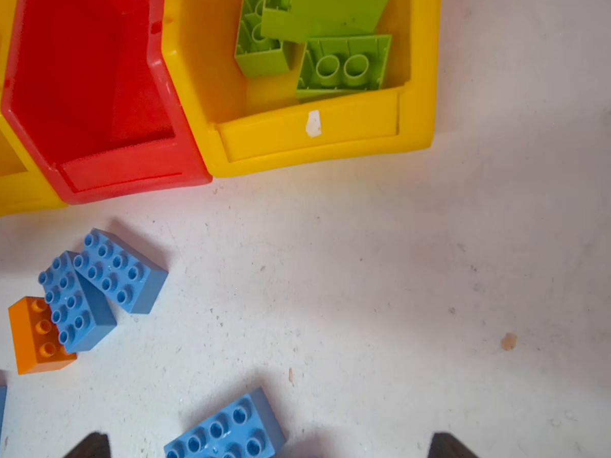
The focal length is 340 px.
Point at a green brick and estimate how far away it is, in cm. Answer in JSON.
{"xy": [343, 65], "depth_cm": 19.7}
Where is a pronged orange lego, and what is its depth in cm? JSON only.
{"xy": [40, 354], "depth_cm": 23.7}
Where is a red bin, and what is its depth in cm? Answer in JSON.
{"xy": [91, 110], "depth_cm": 26.6}
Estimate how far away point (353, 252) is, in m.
0.200
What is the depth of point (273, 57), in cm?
21.3
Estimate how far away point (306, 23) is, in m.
0.192
